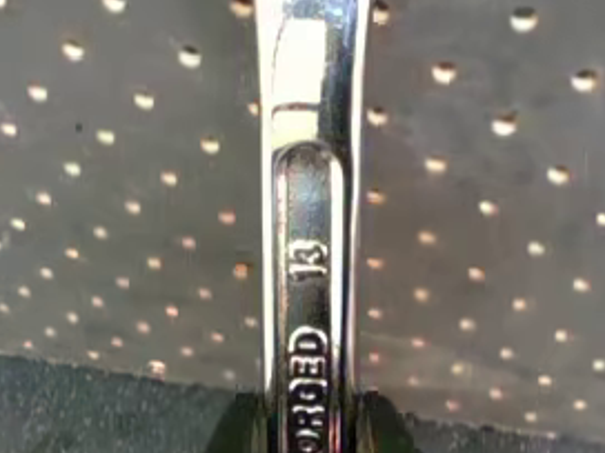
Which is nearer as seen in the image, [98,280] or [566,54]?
[566,54]

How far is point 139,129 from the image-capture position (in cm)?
16.7

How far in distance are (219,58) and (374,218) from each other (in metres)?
0.057

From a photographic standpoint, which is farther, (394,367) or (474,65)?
(394,367)

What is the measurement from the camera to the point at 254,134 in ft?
0.529

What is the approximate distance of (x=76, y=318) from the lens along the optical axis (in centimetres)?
24.8

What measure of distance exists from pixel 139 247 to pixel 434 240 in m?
0.084

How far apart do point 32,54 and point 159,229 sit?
61 millimetres

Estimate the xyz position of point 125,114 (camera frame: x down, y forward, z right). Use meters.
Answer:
(-0.026, 0.163, -0.040)

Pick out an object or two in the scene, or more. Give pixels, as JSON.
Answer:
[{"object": "wrench", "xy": [308, 174]}]

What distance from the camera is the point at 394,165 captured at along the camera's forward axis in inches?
6.33

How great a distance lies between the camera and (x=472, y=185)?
0.161 meters

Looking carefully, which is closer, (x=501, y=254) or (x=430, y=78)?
(x=430, y=78)

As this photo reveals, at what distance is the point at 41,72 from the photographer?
15.7 centimetres

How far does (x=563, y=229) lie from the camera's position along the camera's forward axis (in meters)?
0.167

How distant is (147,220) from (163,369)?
9.1 cm

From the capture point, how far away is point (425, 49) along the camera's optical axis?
13.4cm

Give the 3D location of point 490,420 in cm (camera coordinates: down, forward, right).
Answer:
(6.6, 25.2, 6.4)
